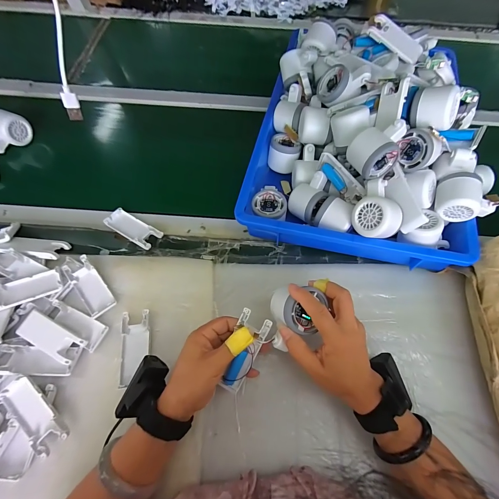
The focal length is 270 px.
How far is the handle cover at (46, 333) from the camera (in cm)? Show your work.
Edge pixels: (18, 326), (71, 361)
Real span ~ 9.1 cm
Span in the image = sqrt((71 - 18)**2 + (361 - 326)**2) = 64 px
Distance from the camera = focal length * real span / span in the image = 270 * 9.1 / 64 = 38.4 cm
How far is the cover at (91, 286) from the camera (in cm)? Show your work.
Edge pixels: (66, 257), (104, 312)
Real span ~ 10.3 cm
Span in the image = sqrt((104 - 66)**2 + (312 - 257)**2) = 67 px
Distance from the camera = focal length * real span / span in the image = 270 * 10.3 / 67 = 41.5 cm
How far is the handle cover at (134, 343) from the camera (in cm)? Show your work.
Edge pixels: (127, 312), (123, 388)
Real span ~ 10.7 cm
Span in the image = sqrt((127 - 123)**2 + (388 - 312)**2) = 76 px
Distance from the camera = focal length * real span / span in the image = 270 * 10.7 / 76 = 38.0 cm
